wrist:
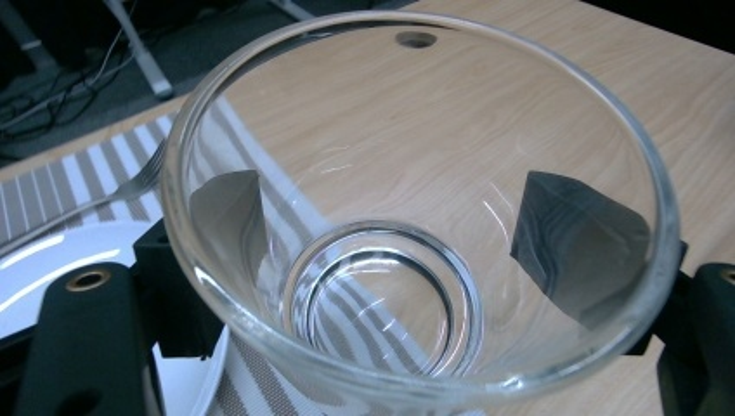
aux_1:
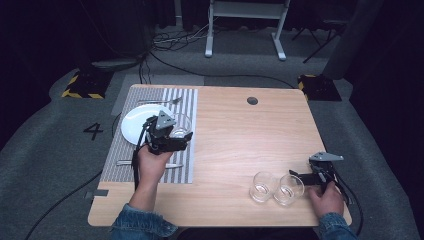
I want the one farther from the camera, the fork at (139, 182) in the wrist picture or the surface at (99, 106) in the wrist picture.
My answer is the surface at (99, 106) in the wrist picture.

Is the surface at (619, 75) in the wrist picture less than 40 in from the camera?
yes

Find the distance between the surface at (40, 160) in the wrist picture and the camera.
Depth: 13.4 in.

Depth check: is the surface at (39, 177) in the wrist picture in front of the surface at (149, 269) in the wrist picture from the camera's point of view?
no

